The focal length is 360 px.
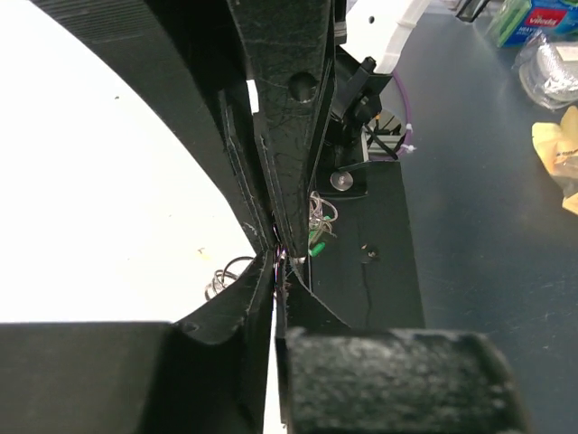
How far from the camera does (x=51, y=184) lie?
449 mm

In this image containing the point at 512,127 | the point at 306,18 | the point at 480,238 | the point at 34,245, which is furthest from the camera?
the point at 512,127

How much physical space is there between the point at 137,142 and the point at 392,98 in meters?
0.377

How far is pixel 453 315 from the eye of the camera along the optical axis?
423 millimetres

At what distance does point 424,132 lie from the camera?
1.704 ft

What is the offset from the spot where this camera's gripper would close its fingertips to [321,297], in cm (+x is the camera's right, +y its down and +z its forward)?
(4.6, 7.3, 27.1)

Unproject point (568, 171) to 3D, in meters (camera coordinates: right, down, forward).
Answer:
(0.373, -0.066, 0.464)

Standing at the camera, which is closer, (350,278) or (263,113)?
(263,113)

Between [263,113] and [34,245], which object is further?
[34,245]

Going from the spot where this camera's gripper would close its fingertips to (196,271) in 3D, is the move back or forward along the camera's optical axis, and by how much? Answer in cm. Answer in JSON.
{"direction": "forward", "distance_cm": 27.2}

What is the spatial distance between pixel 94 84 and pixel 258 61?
0.536 meters

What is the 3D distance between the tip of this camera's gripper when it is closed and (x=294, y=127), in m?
0.068

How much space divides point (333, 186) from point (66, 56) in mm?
444

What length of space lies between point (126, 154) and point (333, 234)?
29.4 centimetres

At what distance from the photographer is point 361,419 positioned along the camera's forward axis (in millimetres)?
29

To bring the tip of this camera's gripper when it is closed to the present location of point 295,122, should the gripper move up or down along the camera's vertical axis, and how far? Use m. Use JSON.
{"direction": "up", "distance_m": 0.043}

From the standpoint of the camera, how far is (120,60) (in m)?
0.079

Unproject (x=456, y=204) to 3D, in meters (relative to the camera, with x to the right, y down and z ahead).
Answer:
(0.229, -0.022, 0.479)

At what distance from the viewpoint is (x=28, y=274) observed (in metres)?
0.406

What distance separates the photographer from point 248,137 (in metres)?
0.109

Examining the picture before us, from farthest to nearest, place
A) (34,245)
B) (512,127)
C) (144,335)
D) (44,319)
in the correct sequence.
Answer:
(512,127)
(34,245)
(44,319)
(144,335)

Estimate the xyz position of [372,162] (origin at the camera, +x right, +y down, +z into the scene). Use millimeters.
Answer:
(118, -81, 492)

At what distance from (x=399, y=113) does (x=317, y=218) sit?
218 millimetres

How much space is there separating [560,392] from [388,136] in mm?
370

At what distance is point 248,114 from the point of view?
10.7cm

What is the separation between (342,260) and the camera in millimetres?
438
